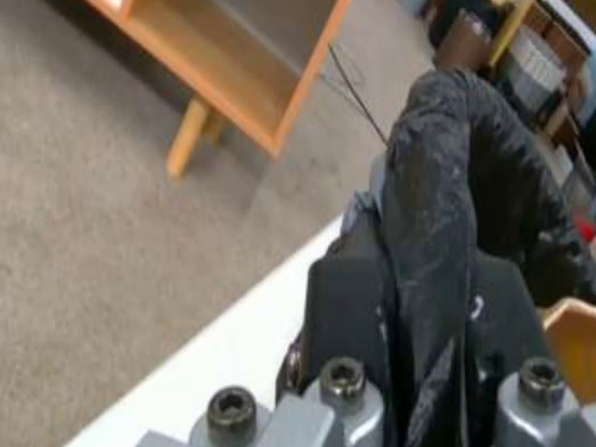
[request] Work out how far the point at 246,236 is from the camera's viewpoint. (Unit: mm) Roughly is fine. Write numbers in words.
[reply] one thousand forty-eight millimetres
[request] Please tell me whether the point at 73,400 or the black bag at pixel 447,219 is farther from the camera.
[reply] the point at 73,400
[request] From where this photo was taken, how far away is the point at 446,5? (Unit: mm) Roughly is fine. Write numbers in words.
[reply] two thousand nine hundred seventy-eight millimetres
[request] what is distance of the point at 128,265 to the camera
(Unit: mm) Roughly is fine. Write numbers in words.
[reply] eight hundred forty-two millimetres
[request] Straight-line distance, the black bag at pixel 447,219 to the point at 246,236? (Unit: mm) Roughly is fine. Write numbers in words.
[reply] nine hundred fifty-six millimetres
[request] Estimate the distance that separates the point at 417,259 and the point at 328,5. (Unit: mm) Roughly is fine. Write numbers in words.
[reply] one thousand one hundred nine millimetres
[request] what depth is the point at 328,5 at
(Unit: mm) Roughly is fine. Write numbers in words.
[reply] one thousand one hundred fifty-one millimetres
